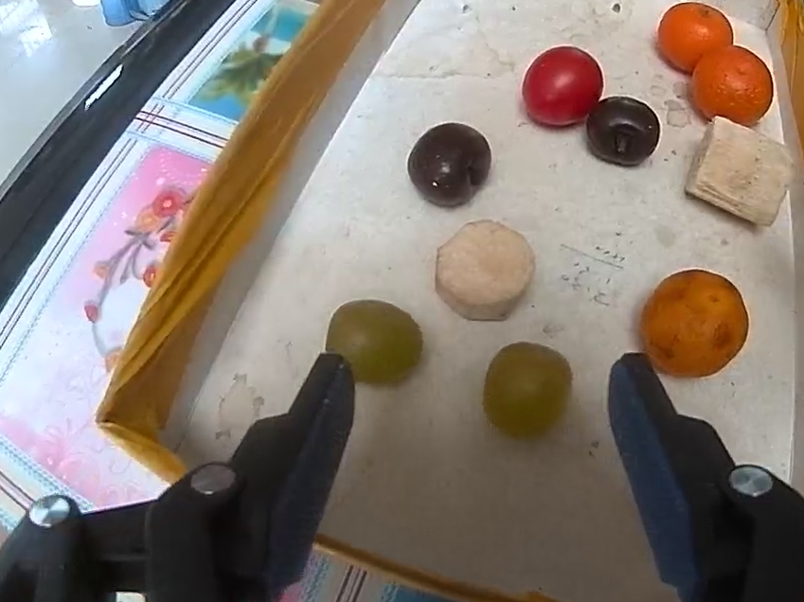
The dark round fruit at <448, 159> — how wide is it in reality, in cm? My estimate is 2.6 cm.
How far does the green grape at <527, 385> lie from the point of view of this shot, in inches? Maybe 5.7 in.
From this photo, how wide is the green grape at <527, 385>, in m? 0.022 m
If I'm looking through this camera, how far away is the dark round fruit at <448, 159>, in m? Somewhere near 0.185 m.
